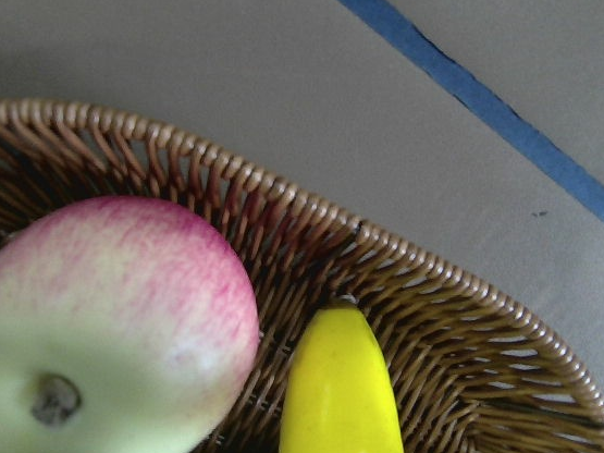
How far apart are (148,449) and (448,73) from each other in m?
0.148

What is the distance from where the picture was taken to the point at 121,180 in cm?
16.3

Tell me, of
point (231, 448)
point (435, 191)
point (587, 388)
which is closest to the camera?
point (587, 388)

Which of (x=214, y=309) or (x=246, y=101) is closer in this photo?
(x=214, y=309)

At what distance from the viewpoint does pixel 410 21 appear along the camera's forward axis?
171mm

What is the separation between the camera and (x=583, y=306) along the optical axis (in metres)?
0.196

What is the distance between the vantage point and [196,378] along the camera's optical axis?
12.5cm

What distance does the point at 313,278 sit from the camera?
182 mm

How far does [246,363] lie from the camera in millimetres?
142

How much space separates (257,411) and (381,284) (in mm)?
77

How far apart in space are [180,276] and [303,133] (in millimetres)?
77

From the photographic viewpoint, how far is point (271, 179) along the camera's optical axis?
0.458ft

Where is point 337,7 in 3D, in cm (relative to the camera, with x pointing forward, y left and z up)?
(17.0, -1.2, 7.4)

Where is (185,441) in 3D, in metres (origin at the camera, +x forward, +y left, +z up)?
(0.130, 0.030, -0.055)

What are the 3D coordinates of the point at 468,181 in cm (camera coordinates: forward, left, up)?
(18.4, -6.1, 1.7)

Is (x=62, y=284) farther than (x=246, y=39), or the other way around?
(x=246, y=39)

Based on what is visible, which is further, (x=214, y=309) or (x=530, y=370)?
(x=530, y=370)

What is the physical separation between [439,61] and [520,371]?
11.2 cm

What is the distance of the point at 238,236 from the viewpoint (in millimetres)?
175

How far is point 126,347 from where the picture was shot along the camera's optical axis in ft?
0.385

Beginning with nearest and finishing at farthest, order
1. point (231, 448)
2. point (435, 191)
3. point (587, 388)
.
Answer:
point (587, 388)
point (435, 191)
point (231, 448)

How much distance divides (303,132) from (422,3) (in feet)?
0.194

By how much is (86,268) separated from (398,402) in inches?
5.23
